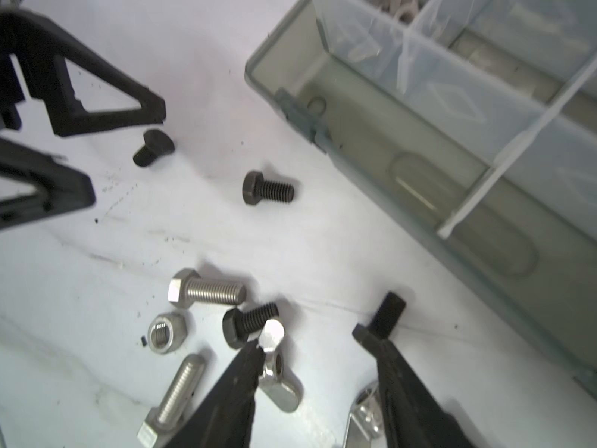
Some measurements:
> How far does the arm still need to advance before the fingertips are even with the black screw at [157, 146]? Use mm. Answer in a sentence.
Along where the gripper points, the separation between its tips and the black screw at [157, 146] is 151 millimetres.
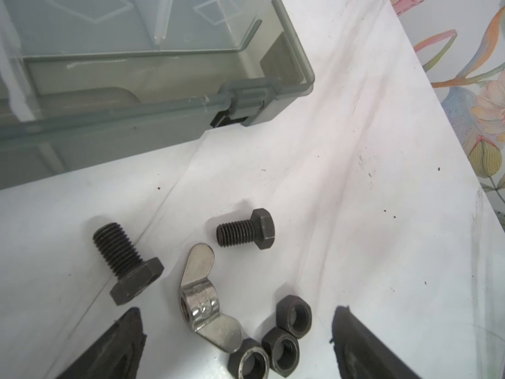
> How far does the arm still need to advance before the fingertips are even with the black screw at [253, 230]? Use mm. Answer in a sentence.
Along where the gripper points, the separation between its tips and the black screw at [253, 230] is 51 millimetres.
